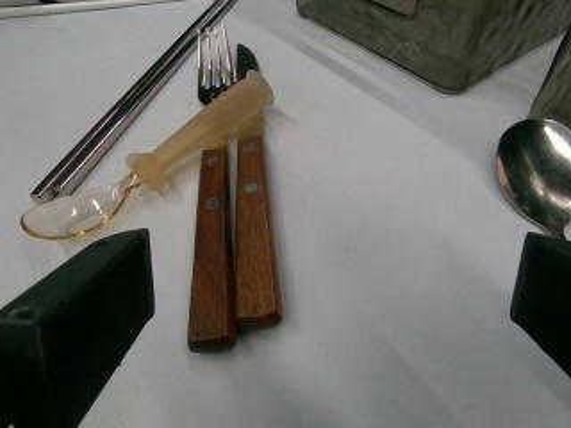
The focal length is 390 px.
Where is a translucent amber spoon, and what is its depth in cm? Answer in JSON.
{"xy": [70, 216], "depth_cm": 16.7}
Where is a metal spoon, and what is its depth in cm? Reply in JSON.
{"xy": [543, 172], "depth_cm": 16.0}
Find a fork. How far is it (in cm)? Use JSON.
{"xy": [213, 334], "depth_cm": 12.9}
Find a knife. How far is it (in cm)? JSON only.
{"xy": [257, 280], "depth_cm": 13.9}
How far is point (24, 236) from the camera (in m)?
0.175
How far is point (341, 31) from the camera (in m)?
0.260
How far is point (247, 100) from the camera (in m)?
0.195
